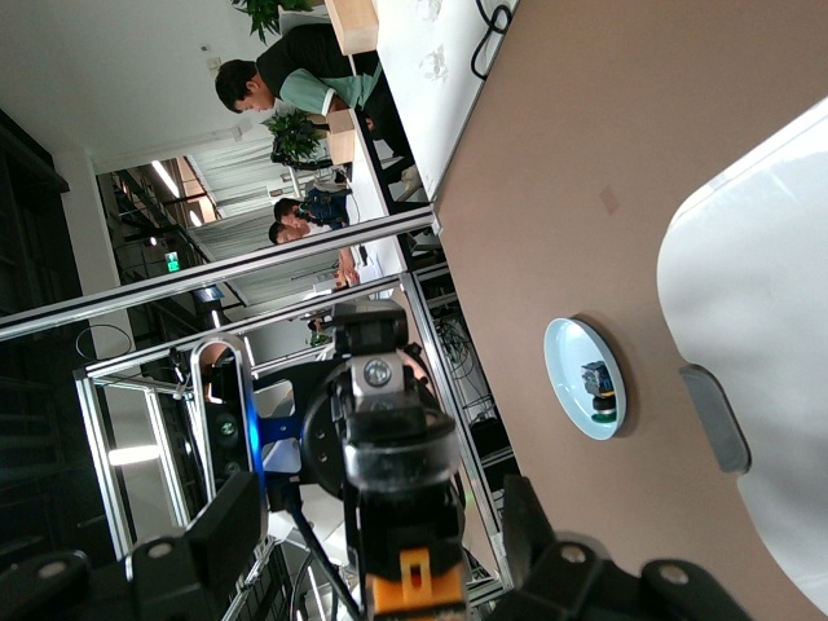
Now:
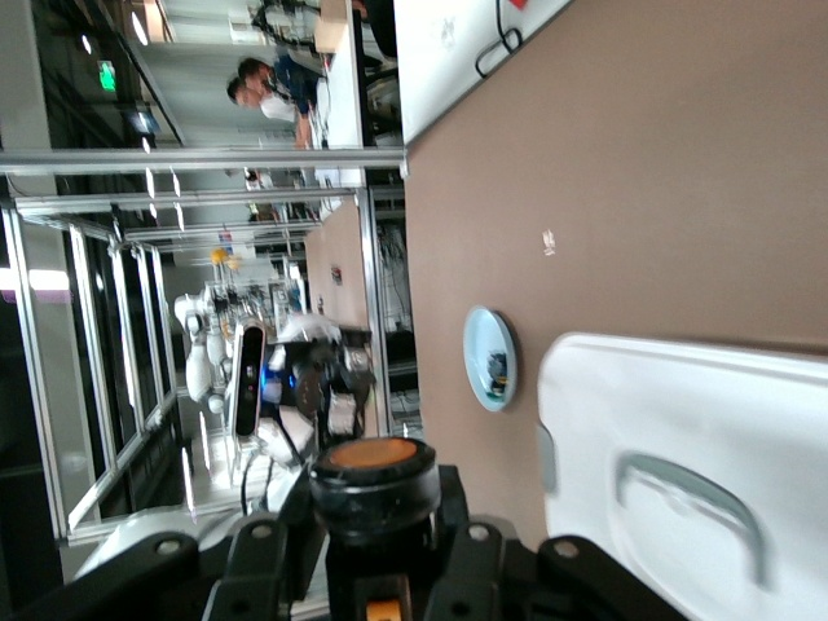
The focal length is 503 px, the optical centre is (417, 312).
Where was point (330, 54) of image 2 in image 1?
[347, 164]
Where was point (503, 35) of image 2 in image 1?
[491, 21]
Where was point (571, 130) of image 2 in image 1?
[593, 57]
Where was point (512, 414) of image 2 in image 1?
[633, 436]
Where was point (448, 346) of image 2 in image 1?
[532, 388]
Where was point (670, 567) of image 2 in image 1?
out of view
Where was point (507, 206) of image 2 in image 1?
[549, 190]
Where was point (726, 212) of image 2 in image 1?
out of view
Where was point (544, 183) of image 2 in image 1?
[582, 136]
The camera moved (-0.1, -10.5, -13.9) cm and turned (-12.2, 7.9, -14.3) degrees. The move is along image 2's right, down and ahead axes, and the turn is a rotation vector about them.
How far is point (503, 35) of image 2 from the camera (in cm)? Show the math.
In image 1: (491, 21)
Lens distortion: small
Corrected for the turn = (491, 21) rotated by (12.2, -7.9, 14.3) degrees = (521, -110)
Parallax in y = -110 - 35 = -145 px
Pixels from centre = -110 - 312 = -422 px
Depth = (focal length × move down - pixels from centre × move ahead) / parallax = (503 × (-10.5) - (-422) × (-13.9)) / (-145) = (-5281.5 - 5865.8) / (-145) = -11147.3 / (-145) = 76.9 cm
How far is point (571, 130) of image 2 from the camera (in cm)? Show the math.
In image 1: (593, 57)
Lens distortion: small
Corrected for the turn = (593, 57) rotated by (12.2, -7.9, 14.3) degrees = (611, -27)
Parallax in y = -27 - 130 = -157 px
Pixels from centre = -27 - 312 = -339 px
Depth = (focal length × move down - pixels from centre × move ahead) / parallax = (503 × (-10.5) - (-339) × (-13.9)) / (-157) = (-5281.5 - 4712.1) / (-157) = -9993.6 / (-157) = 63.7 cm
